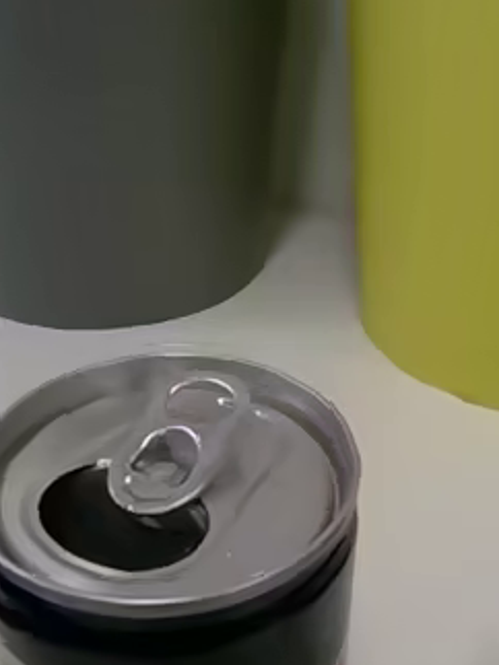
Q: Range to point (297, 511)? Give it in centimetres. Round it. Digits only.
A: 10
Q: Is it the case that point (64, 449) lies farther from the camera than the can at pixel (170, 645)? Reply YES or NO.
A: YES
Q: Distance of point (363, 495) from the lens? Give it in centimetres. Round it. Digits only.
A: 26
